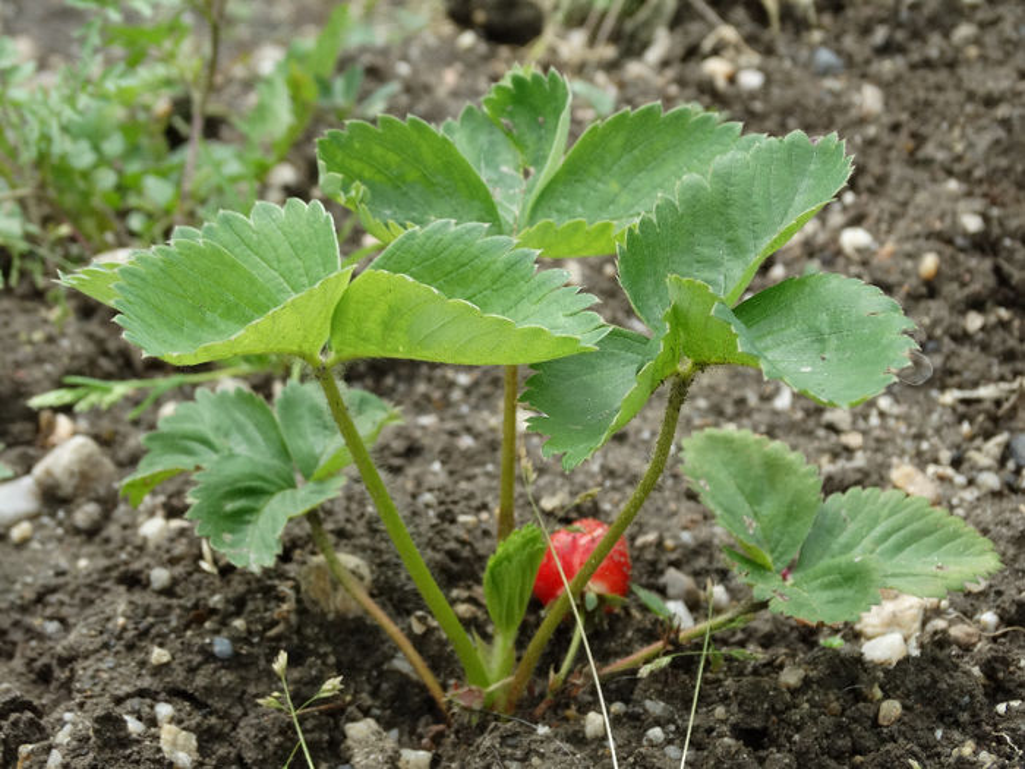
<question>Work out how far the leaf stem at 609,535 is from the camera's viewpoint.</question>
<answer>About 422 mm.</answer>
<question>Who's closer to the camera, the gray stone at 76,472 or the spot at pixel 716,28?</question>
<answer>The gray stone at 76,472.</answer>
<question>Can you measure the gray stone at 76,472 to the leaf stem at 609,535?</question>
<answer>About 206 mm.</answer>
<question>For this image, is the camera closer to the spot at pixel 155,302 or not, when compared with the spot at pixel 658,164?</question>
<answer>Yes.</answer>
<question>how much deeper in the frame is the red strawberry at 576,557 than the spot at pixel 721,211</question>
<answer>About 75 mm.</answer>
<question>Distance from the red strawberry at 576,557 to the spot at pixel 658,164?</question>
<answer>About 109 mm.</answer>
